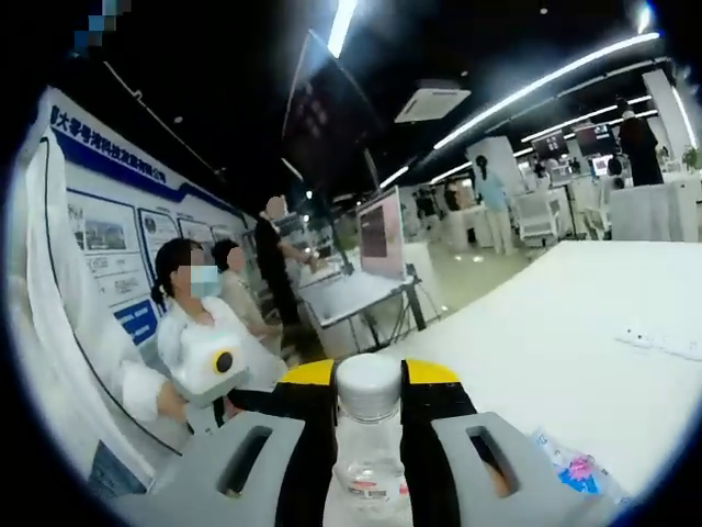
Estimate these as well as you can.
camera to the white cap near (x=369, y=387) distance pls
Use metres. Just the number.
0.09

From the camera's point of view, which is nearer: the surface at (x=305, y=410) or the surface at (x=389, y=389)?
surface at (x=305, y=410)

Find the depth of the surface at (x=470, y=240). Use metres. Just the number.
4.57

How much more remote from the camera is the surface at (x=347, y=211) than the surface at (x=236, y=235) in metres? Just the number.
0.92

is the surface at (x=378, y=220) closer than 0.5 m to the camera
no

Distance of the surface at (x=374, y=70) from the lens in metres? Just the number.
2.06

